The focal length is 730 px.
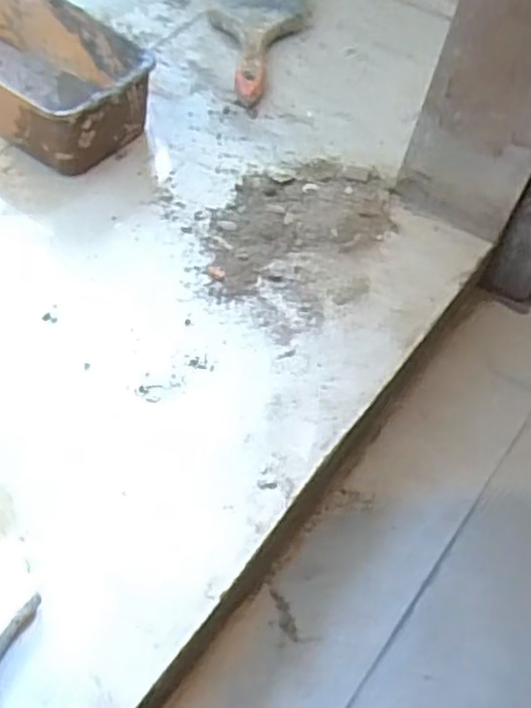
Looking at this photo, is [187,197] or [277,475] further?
[187,197]

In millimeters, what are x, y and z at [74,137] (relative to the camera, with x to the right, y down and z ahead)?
(-156, -174, 585)

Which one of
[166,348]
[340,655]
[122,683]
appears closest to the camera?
[122,683]

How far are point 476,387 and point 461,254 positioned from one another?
107 millimetres

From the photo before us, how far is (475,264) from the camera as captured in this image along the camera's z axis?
23.54 inches

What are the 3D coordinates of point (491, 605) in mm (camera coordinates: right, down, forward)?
(149, 168, 497)

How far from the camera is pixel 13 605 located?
0.386 metres

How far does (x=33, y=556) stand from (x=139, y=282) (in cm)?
23.1

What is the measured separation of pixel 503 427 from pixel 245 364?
0.208 m

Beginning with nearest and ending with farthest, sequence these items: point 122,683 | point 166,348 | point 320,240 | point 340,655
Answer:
1. point 122,683
2. point 340,655
3. point 166,348
4. point 320,240

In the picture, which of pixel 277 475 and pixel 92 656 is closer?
pixel 92 656

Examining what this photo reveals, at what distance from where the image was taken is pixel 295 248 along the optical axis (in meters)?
0.590

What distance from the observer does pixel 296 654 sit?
18.11 inches

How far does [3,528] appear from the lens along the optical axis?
0.407 meters

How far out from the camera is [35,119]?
576 mm

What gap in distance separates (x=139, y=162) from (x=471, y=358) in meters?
0.324

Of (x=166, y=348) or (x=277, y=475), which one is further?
(x=166, y=348)

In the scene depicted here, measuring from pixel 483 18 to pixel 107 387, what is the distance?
13.76 inches

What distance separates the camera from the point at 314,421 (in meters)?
0.498

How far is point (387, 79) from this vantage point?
0.734 metres

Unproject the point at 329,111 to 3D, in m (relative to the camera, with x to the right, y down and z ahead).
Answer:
(0.057, -0.224, 0.699)

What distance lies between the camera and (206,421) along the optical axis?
1.599 feet

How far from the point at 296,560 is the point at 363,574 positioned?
0.150 feet
